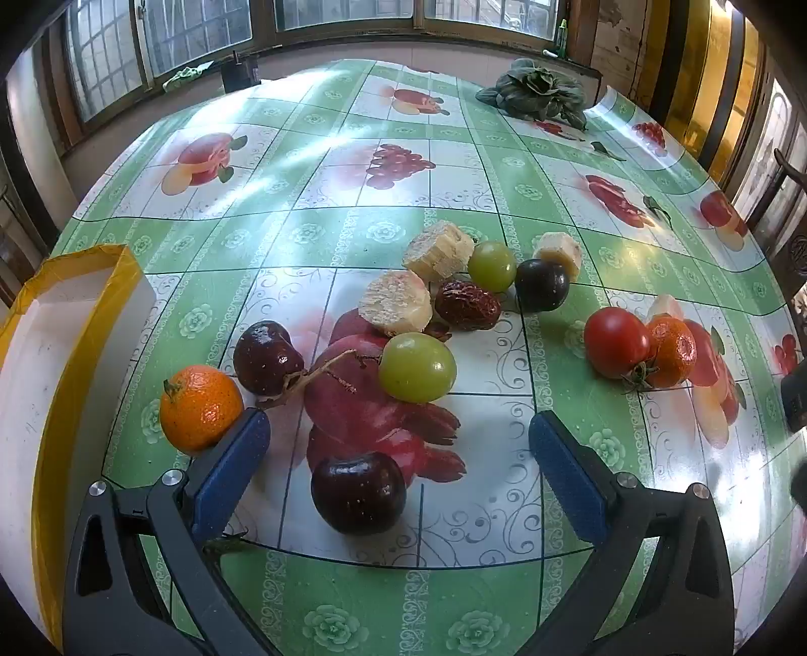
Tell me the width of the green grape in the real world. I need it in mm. approx. 28mm
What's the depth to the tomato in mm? approx. 110mm
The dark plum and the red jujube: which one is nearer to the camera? the dark plum
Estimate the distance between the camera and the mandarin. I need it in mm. approx. 88mm
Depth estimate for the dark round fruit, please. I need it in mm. approx. 136mm
